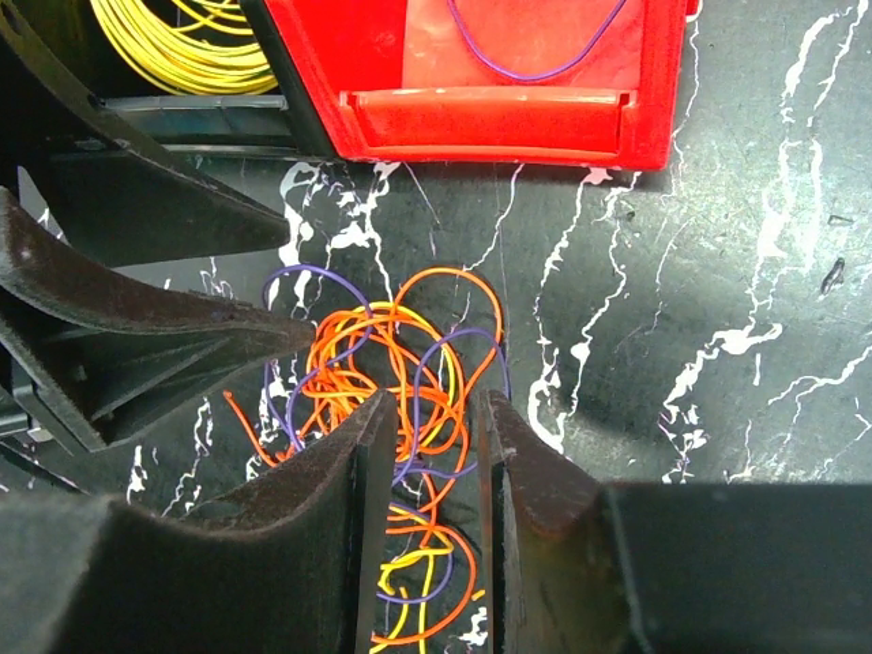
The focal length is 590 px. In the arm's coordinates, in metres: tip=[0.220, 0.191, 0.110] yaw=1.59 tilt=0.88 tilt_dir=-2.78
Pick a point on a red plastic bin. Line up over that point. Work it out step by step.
Red plastic bin: pixel (413, 102)
Spot straight below the gripper: (531, 362)
Error right in the picture: about -0.028 m
Error up in the picture: about 0.093 m
Picture right, in the arm's axes = (cos(yaw), sin(yaw)) = (cos(1.59), sin(1.59)) = (-0.019, 1.000)
Picture up, in the arm's axes = (-sin(yaw), cos(yaw)) = (-1.000, -0.019)
Move = error right * picture right + error up * picture up = -0.028 * (-0.019, 1.000) + 0.093 * (-1.000, -0.019) = (-0.092, -0.030) m
Goal = tip + move = (0.220, 0.191) + (-0.092, -0.030) = (0.128, 0.161) m
Distance to move = sqrt((-0.092)^2 + (-0.030)^2) = 0.097 m
Already lined up (within 0.02 m)? 0.097 >= 0.02, so no
